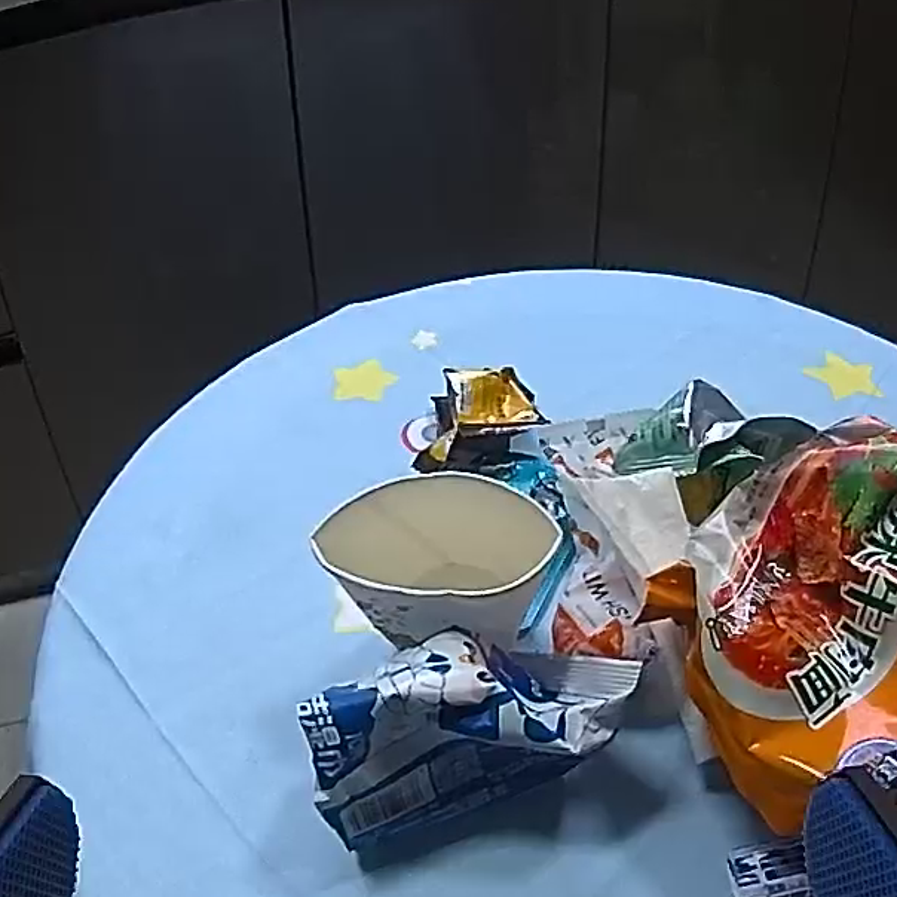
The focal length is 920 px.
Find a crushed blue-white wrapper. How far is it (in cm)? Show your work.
Position in the image: (458, 722)
Endpoints: (317, 775), (618, 659)
Size in the image = √((618 - 317)² + (775 - 659)²) = 323 px
Real size ≈ 11.0 cm
Depth = focal length × real size / size in the image = 920 × 11.0 / 323 = 31.3 cm
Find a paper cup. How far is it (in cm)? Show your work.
Position in the image: (434, 548)
Endpoints: (315, 556), (551, 560)
Size in the image = √((551 - 315)² + (560 - 556)²) = 236 px
Real size ≈ 8.5 cm
Depth = focal length × real size / size in the image = 920 × 8.5 / 236 = 33.1 cm
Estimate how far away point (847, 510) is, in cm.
30.5
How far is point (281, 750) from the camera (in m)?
0.350
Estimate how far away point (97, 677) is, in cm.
37.5
